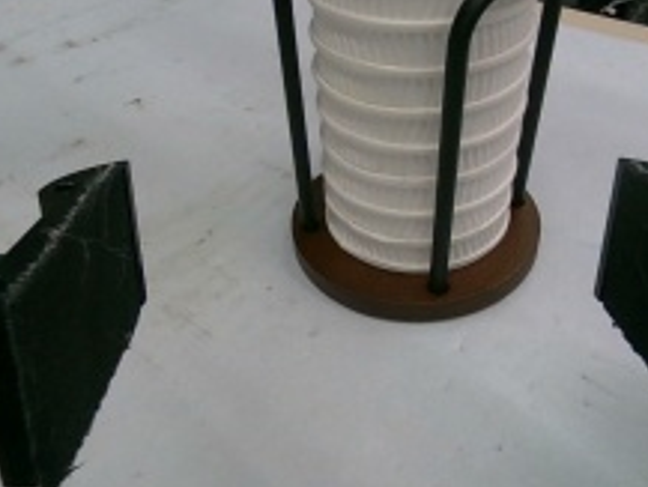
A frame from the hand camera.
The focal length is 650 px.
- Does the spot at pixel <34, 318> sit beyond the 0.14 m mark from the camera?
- No
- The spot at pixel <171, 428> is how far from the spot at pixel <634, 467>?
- 0.149 m
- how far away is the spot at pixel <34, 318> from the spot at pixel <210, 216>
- 0.233 m
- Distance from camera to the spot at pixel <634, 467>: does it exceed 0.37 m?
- No
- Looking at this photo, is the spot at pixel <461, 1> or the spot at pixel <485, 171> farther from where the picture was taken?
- The spot at pixel <485, 171>
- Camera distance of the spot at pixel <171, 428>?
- 0.222 m
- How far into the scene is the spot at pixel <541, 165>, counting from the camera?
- 0.321 m
